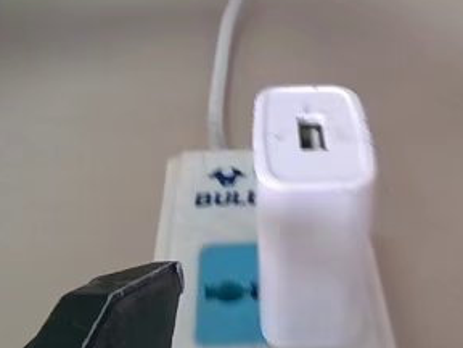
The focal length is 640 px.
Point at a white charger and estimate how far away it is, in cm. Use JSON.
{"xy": [311, 134], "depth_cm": 15.2}
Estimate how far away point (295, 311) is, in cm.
15.6
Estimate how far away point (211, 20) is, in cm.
37.3
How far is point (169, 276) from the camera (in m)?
0.098
